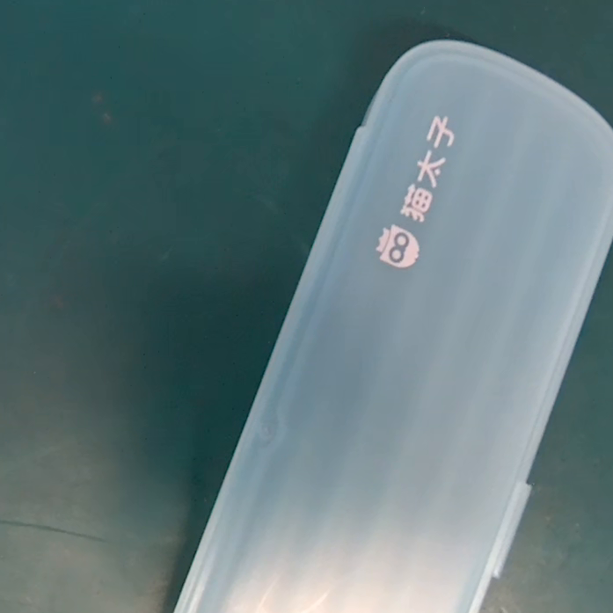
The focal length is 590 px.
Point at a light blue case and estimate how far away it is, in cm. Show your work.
Location: (372, 497)
Opposite edges: (251, 409), (520, 511)
Apparent size = √((520 − 251)² + (511 − 409)²) = 288 px
True size ≈ 8.3 cm
Distance = focal length × true size ÷ apparent size = 590 × 8.3 ÷ 288 = 17.0 cm
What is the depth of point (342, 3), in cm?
16.2
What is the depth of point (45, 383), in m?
0.154
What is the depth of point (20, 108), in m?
0.152
